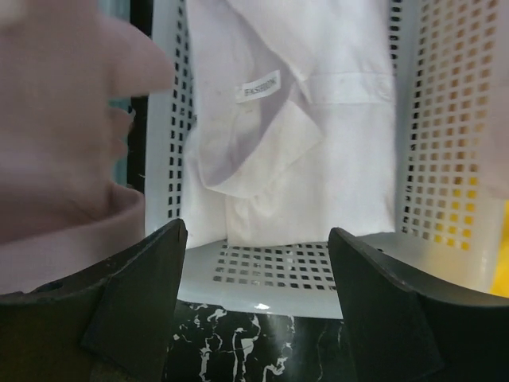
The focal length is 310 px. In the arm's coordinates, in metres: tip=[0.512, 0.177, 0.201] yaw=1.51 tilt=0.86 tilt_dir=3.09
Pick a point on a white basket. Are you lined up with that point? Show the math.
White basket: at (442, 39)
Where the gripper would land if it went straight down: (258, 213)
Offset right in the image ~ 0.171 m
Offset up in the image ~ 0.158 m
Image right, in the arm's axes = (cos(yaw), sin(yaw)) = (cos(1.51), sin(1.51)) = (0.061, 0.998)
Image up, in the arm's axes = (-sin(yaw), cos(yaw)) = (-0.998, 0.061)
Move = offset right * image right + offset up * image up = 0.171 * (0.061, 0.998) + 0.158 * (-0.998, 0.061) = (-0.147, 0.180) m
New position = tip + move = (0.512, 0.177) + (-0.147, 0.180) = (0.365, 0.357) m
Distance to move = sqrt((-0.147)**2 + 0.180**2) = 0.232 m
Lined up (within 0.02 m)? 0.232 >= 0.02, so no
